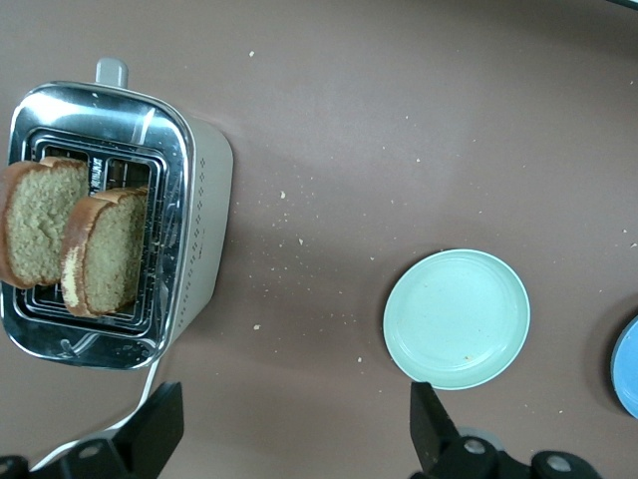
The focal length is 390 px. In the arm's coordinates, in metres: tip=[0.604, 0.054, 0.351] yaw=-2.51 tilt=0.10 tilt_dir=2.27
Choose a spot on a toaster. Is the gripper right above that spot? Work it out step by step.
Toaster: at (134, 140)
Spot straight below the gripper: (312, 239)
Error right in the image ≈ -0.141 m
Error up in the image ≈ 0.118 m
Image right, in the arm's axes = (cos(yaw), sin(yaw)) = (cos(-2.51), sin(-2.51)) = (-0.807, -0.590)
Image up, in the arm's axes = (-sin(yaw), cos(yaw)) = (0.590, -0.807)
Move = error right × image right + error up × image up = -0.141 × (-0.807, -0.590) + 0.118 × (0.590, -0.807) = (0.183, -0.012) m
New position = tip + move = (0.604, 0.054) + (0.183, -0.012) = (0.787, 0.042) m
Length of the move = √(0.183² + (-0.012)²) = 0.183 m
Lined up (within 0.02 m)? 0.183 ≥ 0.02, so no
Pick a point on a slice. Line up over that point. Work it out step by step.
Slice: at (41, 192)
Spot straight below the gripper: (312, 239)
Error right in the image ≈ -0.207 m
Error up in the image ≈ 0.078 m
Image right, in the arm's axes = (cos(yaw), sin(yaw)) = (cos(-2.51), sin(-2.51)) = (-0.807, -0.590)
Image up, in the arm's axes = (-sin(yaw), cos(yaw)) = (0.590, -0.807)
Move = error right × image right + error up × image up = -0.207 × (-0.807, -0.590) + 0.078 × (0.590, -0.807) = (0.213, 0.059) m
New position = tip + move = (0.604, 0.054) + (0.213, 0.059) = (0.817, 0.113) m
Length of the move = √(0.213² + 0.059²) = 0.221 m
Lined up to begin with (within 0.02 m)? 0.221 ≥ 0.02, so no
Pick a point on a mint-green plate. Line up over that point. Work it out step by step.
Mint-green plate: at (457, 311)
Spot straight below the gripper: (312, 239)
Error right in the image ≈ 0.198 m
Error up in the image ≈ -0.104 m
Image right, in the arm's axes = (cos(yaw), sin(yaw)) = (cos(-2.51), sin(-2.51)) = (-0.807, -0.590)
Image up, in the arm's axes = (-sin(yaw), cos(yaw)) = (0.590, -0.807)
Move = error right × image right + error up × image up = 0.198 × (-0.807, -0.590) + (-0.104) × (0.590, -0.807) = (-0.221, -0.033) m
New position = tip + move = (0.604, 0.054) + (-0.221, -0.033) = (0.383, 0.021) m
Length of the move = √((-0.221)² + (-0.033)²) = 0.223 m
Lined up to begin with (within 0.02 m)? 0.223 ≥ 0.02, so no
